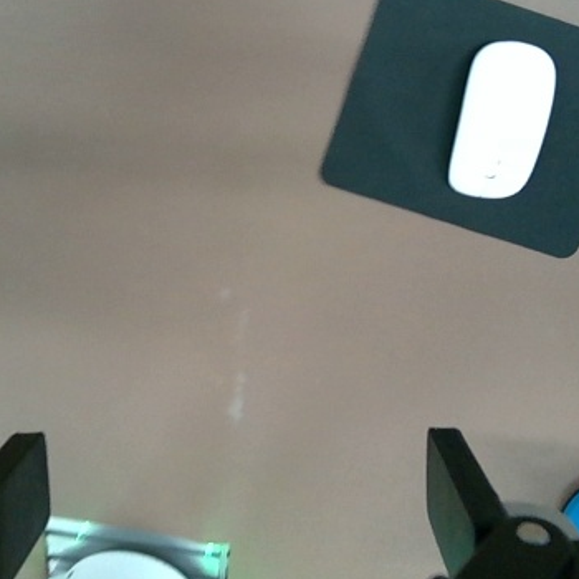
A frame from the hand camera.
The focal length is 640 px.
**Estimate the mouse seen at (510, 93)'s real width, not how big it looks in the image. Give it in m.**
Around 0.060 m.

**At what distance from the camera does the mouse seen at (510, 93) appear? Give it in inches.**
Around 16.6 in.

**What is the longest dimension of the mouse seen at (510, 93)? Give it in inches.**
Around 4.3 in.

